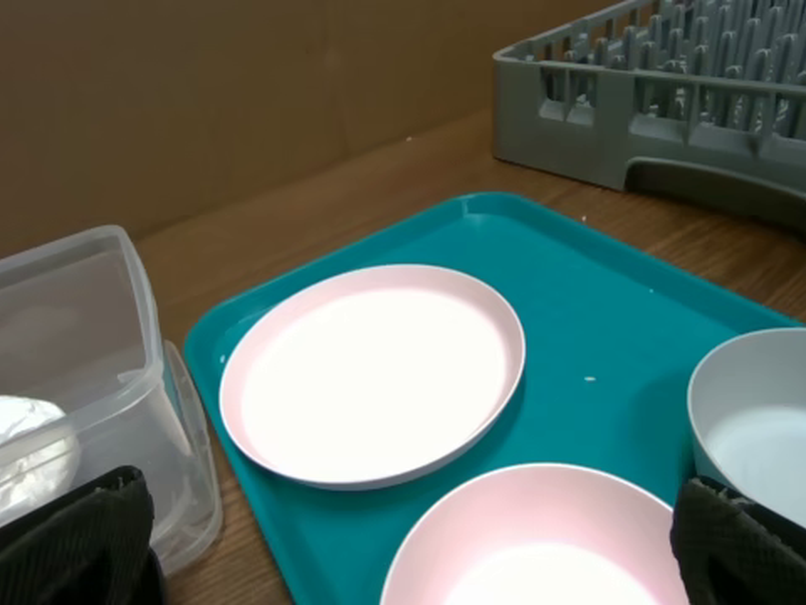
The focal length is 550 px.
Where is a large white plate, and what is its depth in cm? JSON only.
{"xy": [373, 370], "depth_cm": 34.6}
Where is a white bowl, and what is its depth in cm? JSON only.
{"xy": [544, 535], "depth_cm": 22.7}
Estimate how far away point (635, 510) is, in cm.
20.7
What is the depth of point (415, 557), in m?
0.202
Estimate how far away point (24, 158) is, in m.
0.494
